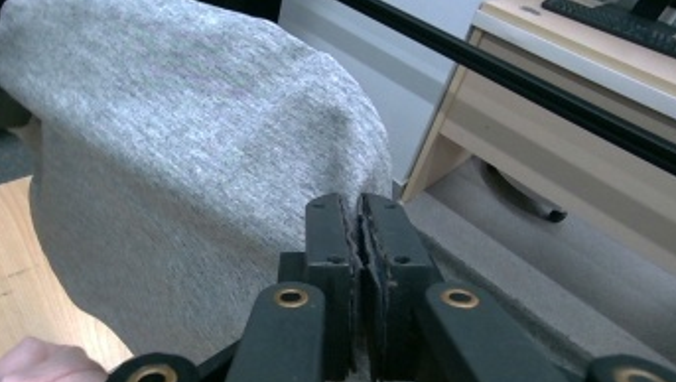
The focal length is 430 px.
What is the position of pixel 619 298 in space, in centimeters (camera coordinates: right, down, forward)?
(95.1, 36.5, 148.5)

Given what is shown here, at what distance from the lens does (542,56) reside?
111.4cm

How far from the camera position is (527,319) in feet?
4.34

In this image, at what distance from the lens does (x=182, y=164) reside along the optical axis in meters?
0.13

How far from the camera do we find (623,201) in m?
1.16

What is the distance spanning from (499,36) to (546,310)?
0.84 meters

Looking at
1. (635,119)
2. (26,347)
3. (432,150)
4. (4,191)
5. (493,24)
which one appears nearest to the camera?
(26,347)

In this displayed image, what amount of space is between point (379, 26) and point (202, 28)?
1.36 metres

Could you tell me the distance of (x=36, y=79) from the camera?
152 millimetres

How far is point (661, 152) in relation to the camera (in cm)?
76.3

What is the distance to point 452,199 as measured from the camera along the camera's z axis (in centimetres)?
169.7

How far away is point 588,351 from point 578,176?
20.65 inches

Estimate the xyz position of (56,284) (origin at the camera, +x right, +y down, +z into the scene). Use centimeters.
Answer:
(-29.9, 9.9, 43.3)

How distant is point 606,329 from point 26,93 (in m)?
1.61

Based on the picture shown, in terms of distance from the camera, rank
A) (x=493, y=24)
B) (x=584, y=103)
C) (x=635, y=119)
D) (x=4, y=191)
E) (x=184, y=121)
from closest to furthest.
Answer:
(x=184, y=121) → (x=4, y=191) → (x=584, y=103) → (x=635, y=119) → (x=493, y=24)

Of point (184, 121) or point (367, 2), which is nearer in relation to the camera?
point (184, 121)

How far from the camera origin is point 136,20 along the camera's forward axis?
0.481ft

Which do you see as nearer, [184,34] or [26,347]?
[184,34]

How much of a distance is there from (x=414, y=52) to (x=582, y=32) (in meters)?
0.45

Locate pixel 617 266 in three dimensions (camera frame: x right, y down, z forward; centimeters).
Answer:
(102.0, 27.9, 160.8)

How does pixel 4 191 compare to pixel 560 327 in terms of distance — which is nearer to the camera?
pixel 4 191

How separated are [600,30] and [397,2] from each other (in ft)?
1.83

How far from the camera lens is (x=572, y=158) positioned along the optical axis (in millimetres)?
1202
